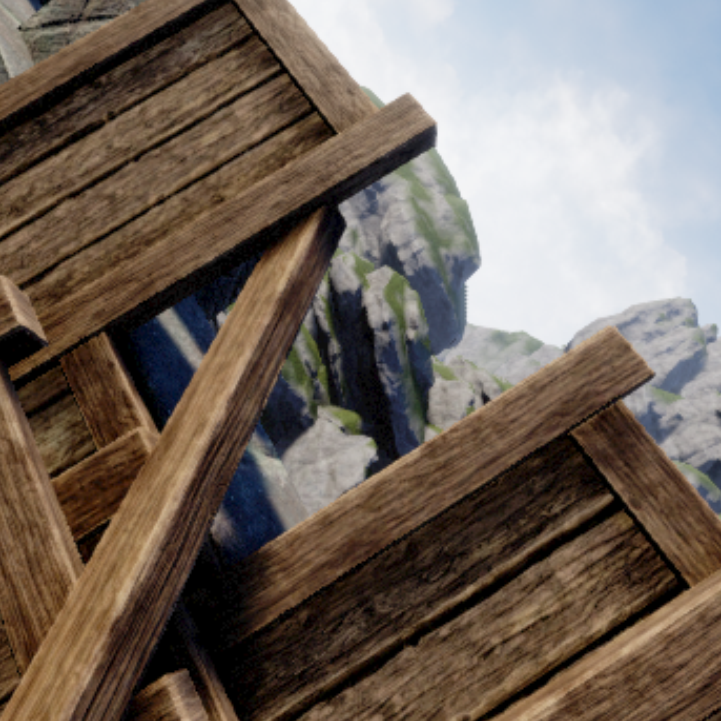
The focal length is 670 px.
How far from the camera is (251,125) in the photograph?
2.16 metres

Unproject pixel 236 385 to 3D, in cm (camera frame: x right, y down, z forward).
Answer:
(-31, 5, 162)

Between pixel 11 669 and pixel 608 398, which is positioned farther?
pixel 608 398

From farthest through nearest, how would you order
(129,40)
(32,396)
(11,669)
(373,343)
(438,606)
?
(373,343) > (129,40) > (32,396) > (438,606) > (11,669)

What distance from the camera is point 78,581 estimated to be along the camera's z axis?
1.38 m

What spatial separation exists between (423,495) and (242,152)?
1.21 meters

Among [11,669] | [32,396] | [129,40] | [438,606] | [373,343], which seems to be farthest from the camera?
[373,343]

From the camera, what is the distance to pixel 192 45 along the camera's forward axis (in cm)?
227

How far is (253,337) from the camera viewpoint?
5.63ft

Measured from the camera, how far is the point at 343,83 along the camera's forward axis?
84.1 inches

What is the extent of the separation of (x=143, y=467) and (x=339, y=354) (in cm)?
5767

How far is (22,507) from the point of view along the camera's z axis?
1.47 m

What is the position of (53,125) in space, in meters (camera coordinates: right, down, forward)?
(-1.11, -0.85, 2.23)

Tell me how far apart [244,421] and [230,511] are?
58cm

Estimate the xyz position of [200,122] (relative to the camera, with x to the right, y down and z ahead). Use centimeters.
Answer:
(-55, -82, 218)

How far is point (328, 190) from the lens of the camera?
202 cm

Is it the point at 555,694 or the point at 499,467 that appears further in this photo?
the point at 499,467

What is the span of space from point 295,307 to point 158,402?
1.90ft

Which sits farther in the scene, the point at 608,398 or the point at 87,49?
the point at 87,49

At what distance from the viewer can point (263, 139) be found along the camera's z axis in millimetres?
2142

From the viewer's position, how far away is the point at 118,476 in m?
1.63

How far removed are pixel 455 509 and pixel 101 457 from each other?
895mm

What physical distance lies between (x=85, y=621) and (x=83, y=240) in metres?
1.26
